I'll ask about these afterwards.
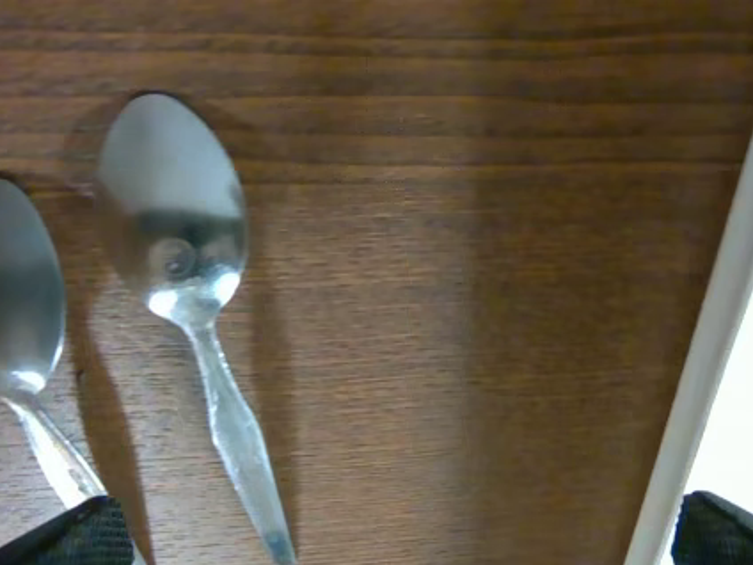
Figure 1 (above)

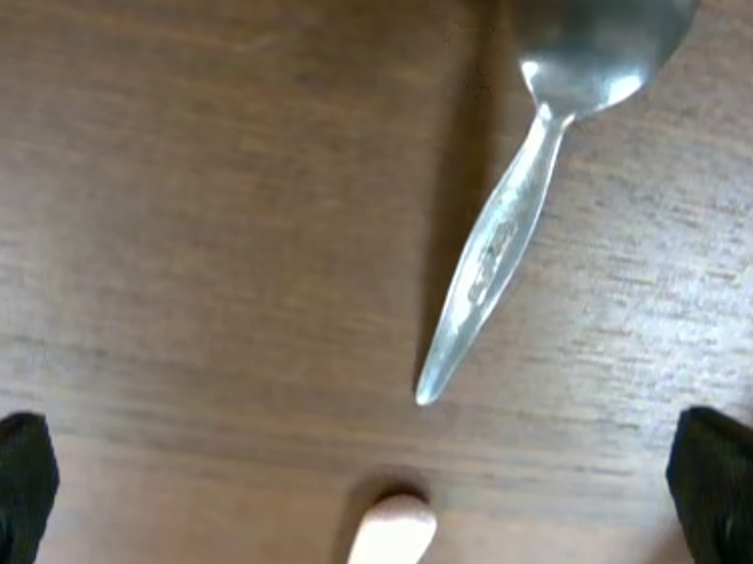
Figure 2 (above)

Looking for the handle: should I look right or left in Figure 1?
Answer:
left
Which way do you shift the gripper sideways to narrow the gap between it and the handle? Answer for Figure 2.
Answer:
right
